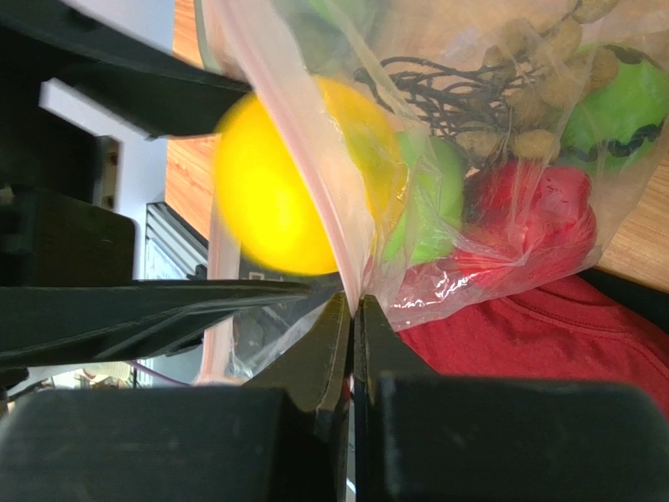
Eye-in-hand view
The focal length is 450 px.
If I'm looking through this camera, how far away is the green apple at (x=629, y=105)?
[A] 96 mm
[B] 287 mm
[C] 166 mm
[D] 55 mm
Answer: [B]
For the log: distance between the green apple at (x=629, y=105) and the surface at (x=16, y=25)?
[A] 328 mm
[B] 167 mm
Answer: [A]
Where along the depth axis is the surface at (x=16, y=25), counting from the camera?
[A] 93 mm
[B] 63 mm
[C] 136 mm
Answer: [C]
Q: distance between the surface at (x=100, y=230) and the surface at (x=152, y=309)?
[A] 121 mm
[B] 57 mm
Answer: [B]
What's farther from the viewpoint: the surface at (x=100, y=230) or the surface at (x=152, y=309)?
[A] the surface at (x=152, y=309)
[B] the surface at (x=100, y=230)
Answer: [B]
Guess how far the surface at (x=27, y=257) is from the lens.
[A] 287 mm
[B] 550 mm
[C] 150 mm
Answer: [C]
